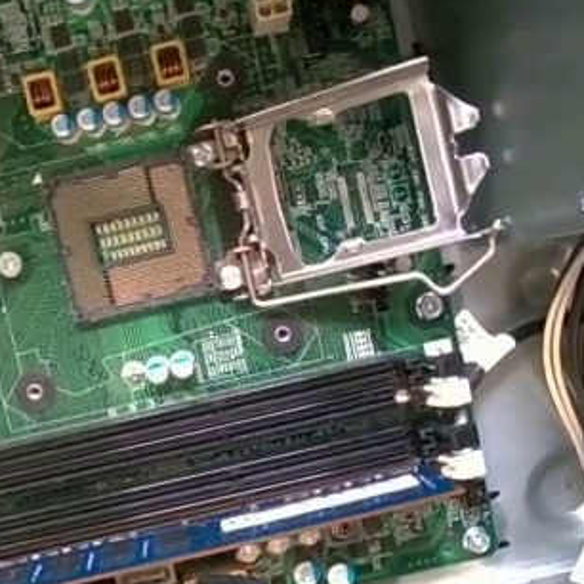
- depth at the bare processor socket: 22 centimeters
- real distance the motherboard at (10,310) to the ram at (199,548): 9 centimeters
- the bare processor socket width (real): 4 centimeters
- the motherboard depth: 22 centimeters
